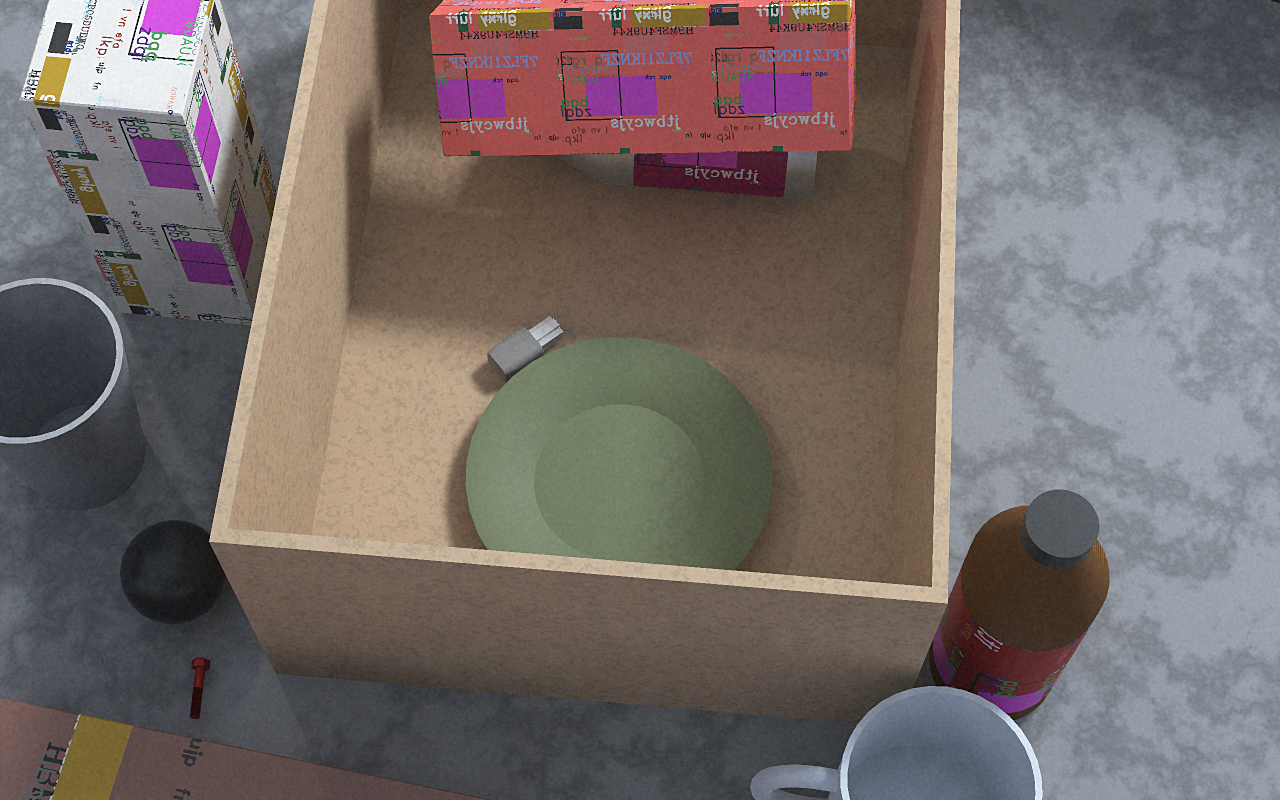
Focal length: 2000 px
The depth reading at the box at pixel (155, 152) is 90.4 centimetres.
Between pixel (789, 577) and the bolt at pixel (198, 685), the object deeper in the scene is the bolt at pixel (198, 685).
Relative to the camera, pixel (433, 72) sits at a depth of 111.7 centimetres.
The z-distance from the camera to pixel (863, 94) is 111.2 centimetres.
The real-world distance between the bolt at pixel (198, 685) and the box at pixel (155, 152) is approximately 25.4 centimetres.
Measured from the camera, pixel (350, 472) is 101.0 centimetres away.
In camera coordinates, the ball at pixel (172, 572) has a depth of 93.8 centimetres.
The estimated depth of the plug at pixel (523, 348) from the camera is 102.5 centimetres.
